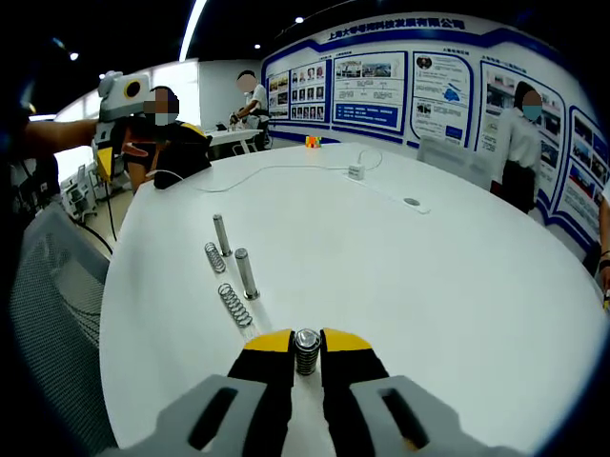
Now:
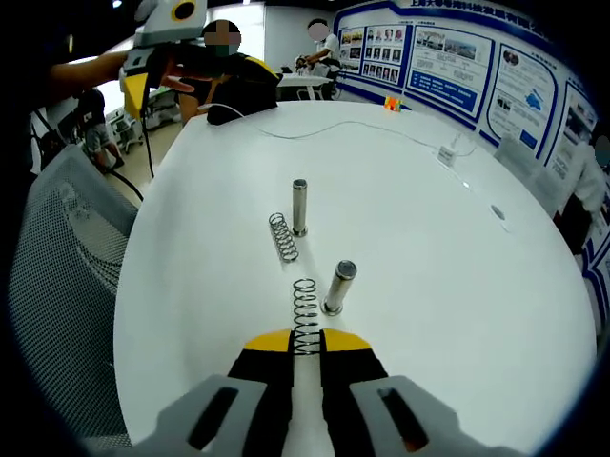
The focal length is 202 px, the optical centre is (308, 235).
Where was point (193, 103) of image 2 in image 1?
[140, 171]
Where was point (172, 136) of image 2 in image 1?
[127, 203]
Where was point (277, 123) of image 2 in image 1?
[211, 180]
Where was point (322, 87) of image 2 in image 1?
[255, 138]
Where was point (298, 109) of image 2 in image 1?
[227, 164]
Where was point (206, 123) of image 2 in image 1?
[154, 188]
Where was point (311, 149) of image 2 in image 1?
[236, 197]
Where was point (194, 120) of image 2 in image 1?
[143, 187]
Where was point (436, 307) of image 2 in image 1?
[341, 280]
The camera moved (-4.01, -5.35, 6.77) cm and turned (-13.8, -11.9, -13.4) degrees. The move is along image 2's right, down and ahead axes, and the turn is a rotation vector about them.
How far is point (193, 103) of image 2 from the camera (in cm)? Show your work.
Same point in image 1: (140, 171)
Lens distortion: too large to triangulate
Depth by eye: about 58.5 cm
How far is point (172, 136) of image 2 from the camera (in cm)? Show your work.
Same point in image 1: (127, 203)
Lens distortion: too large to triangulate
Depth by eye: about 254.7 cm
